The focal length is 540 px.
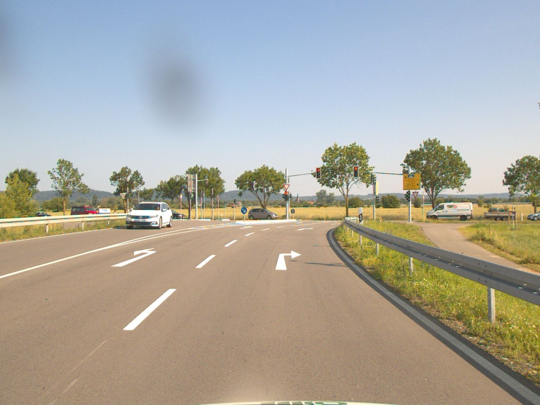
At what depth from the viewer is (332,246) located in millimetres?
18685

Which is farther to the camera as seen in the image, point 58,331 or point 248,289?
point 248,289

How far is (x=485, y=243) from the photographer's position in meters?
39.0

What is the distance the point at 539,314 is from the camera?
6.91 meters

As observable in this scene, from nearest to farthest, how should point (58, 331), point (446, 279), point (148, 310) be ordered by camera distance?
point (58, 331) → point (148, 310) → point (446, 279)

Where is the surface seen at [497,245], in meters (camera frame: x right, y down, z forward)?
(15.56, 2.81, 37.08)

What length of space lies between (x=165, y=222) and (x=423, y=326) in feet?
83.0

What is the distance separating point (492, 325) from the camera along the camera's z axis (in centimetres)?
678

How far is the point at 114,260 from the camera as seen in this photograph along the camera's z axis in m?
13.7

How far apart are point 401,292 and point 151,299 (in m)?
4.19

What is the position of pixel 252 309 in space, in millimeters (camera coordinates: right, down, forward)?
(-238, 1436, 7685)

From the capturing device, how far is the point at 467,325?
6635 mm

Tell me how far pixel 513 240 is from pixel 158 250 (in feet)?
96.8

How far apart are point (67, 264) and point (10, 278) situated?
7.79 ft

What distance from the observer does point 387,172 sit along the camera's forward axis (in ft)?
206

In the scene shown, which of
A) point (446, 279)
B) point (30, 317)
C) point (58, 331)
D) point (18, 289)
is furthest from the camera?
point (446, 279)

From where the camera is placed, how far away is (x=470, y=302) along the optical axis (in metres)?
7.99

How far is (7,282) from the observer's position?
991 centimetres

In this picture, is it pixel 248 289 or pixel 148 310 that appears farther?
pixel 248 289

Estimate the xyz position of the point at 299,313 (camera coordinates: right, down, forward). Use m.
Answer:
(0.40, 1.44, 7.46)

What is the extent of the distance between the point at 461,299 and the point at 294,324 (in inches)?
112

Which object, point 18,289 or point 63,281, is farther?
point 63,281

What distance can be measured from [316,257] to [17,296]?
8.43 m
